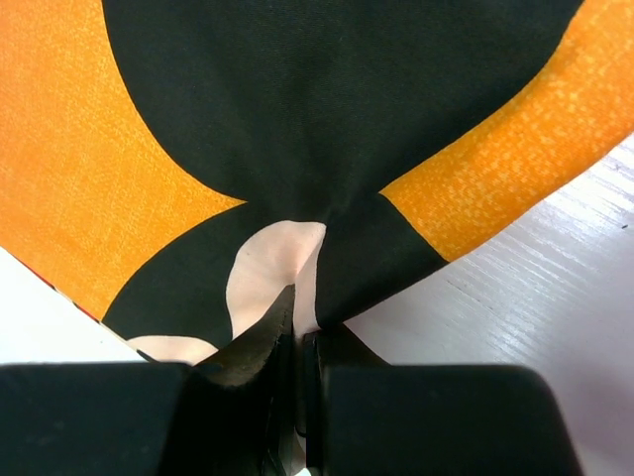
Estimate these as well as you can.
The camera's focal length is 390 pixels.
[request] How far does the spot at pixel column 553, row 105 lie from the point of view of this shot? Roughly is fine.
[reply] Approximately 0.09 metres
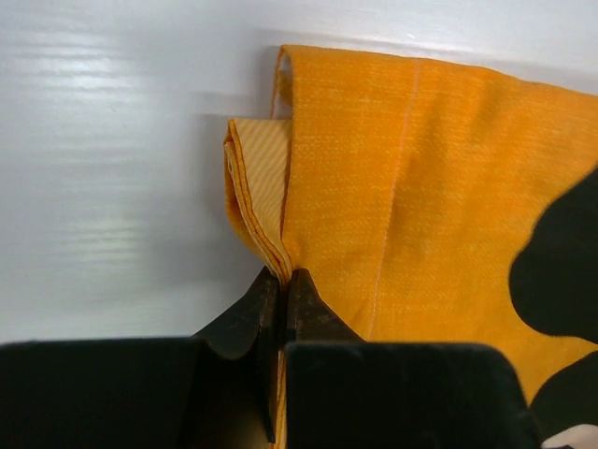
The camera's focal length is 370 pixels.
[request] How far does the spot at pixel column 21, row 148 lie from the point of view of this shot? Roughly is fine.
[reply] Approximately 0.12 metres
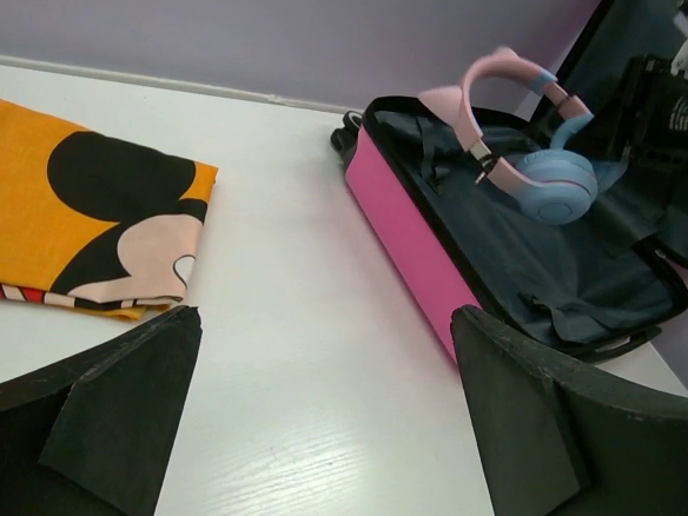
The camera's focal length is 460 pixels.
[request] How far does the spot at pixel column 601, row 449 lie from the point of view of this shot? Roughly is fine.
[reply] Approximately 0.06 metres
